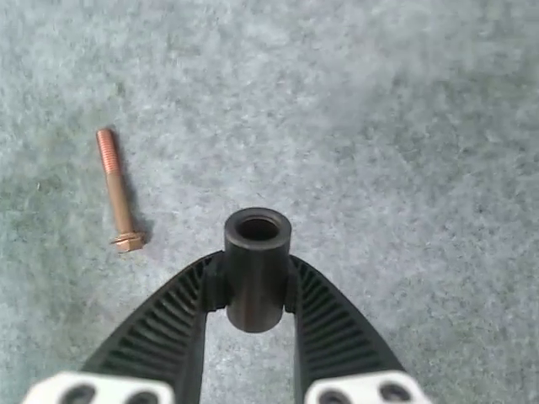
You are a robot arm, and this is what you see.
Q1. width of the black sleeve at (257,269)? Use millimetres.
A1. 20mm.

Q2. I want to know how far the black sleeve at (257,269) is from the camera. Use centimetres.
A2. 11.1cm.

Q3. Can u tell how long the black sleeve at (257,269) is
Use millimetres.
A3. 43mm.

